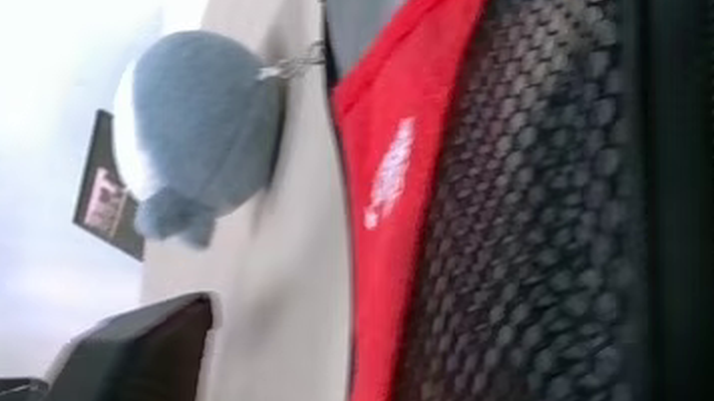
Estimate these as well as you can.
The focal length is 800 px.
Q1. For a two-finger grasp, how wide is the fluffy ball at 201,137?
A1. I'd say 7.1 cm.

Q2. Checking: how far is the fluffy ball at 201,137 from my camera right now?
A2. Roughly 32.3 cm.

